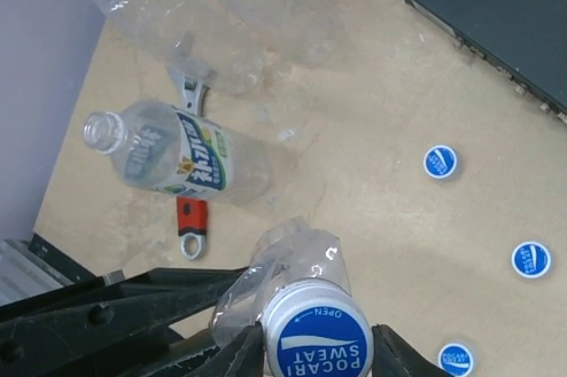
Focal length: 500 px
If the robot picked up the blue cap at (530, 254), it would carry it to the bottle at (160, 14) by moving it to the left in the frame.
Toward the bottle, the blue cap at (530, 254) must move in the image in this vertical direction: up.
